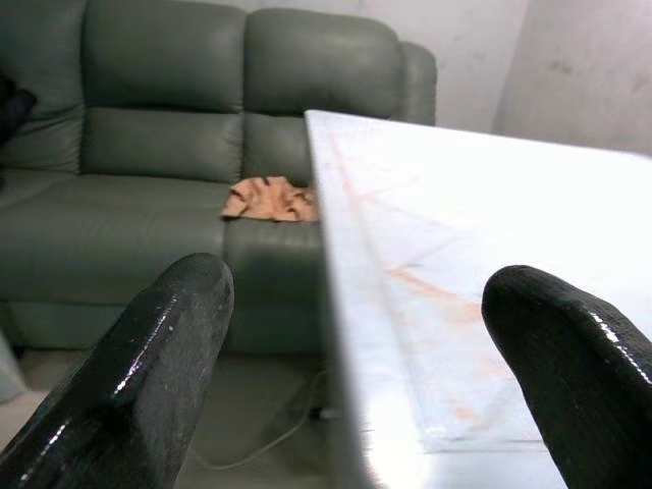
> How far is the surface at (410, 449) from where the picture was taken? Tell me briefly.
Estimated at 169 millimetres.
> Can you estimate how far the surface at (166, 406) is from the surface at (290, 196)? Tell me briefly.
~1064 millimetres
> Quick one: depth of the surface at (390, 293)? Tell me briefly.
The surface at (390, 293) sits about 278 millimetres away.
